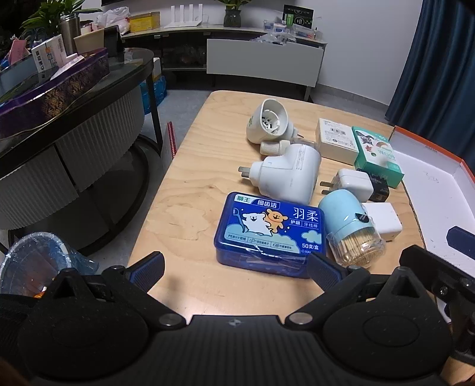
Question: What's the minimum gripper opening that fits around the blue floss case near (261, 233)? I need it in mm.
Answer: 57 millimetres or so.

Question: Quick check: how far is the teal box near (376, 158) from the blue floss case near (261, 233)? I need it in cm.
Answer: They're about 19.6 centimetres apart.

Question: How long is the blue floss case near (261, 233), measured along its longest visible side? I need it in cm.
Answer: Best guess, 8.1 centimetres.

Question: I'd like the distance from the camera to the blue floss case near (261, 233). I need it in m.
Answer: The blue floss case near (261, 233) sits about 0.157 metres away.

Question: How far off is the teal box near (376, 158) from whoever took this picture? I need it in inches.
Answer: 9.4 inches from the camera.

